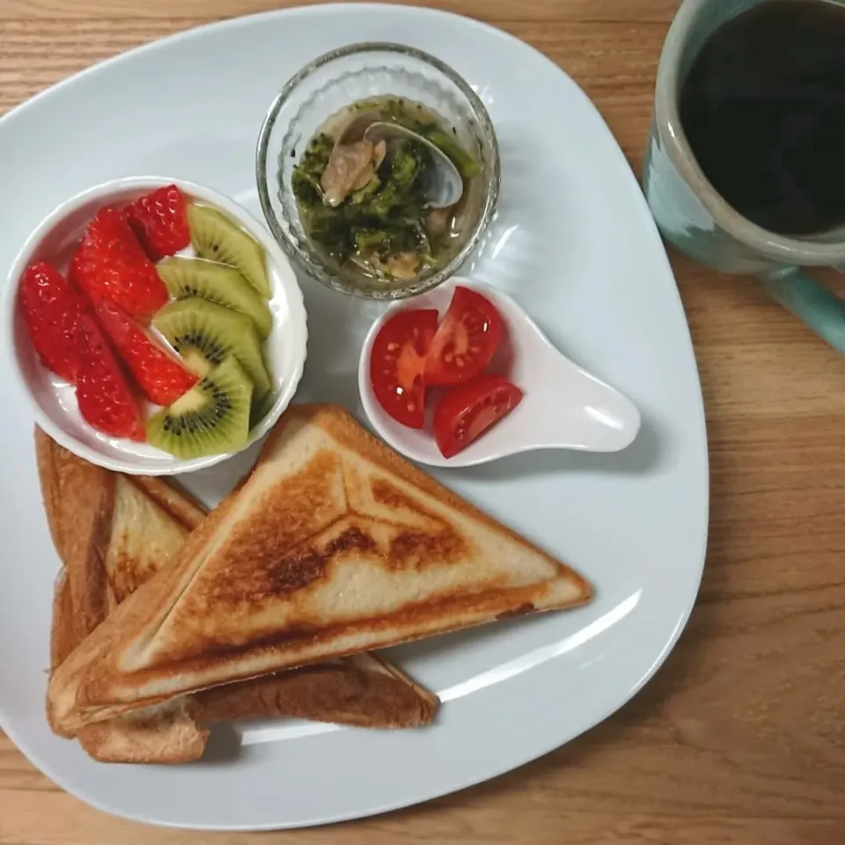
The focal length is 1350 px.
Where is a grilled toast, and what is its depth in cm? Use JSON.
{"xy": [308, 576], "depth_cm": 41.3}
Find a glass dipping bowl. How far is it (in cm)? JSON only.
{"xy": [340, 93], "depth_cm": 41.6}
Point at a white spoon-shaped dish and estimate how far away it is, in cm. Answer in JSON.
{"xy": [540, 384], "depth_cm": 41.1}
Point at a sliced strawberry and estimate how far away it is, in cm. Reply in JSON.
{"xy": [105, 386], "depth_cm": 39.3}
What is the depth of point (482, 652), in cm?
42.7
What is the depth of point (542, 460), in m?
0.422
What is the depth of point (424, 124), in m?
0.411
